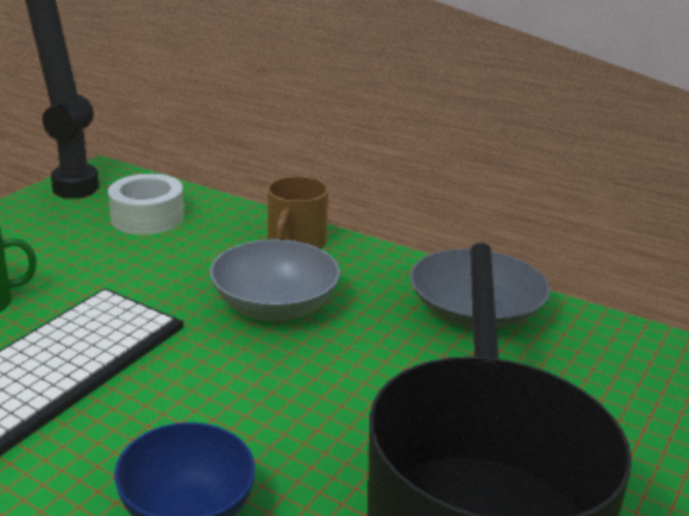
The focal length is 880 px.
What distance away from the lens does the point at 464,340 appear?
1.054m

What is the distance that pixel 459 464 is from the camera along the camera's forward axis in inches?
34.09

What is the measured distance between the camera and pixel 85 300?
3.491ft

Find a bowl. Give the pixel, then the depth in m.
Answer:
(185, 479), 0.821 m

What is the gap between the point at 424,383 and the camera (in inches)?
32.30

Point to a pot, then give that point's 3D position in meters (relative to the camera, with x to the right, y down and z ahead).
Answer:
[493,467], at (0.135, 0.194, 0.865)

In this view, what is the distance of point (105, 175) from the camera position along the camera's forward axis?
4.691 ft

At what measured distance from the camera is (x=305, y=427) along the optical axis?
2.967ft

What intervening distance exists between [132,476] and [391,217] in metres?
1.958

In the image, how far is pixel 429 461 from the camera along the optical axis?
2.845 feet

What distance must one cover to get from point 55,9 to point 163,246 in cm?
38.6

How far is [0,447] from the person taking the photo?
0.832 meters

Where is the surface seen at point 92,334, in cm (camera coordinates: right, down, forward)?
(-28.9, 8.8, 99.6)

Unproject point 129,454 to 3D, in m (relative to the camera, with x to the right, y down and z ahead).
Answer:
(-0.193, 0.176, 0.790)
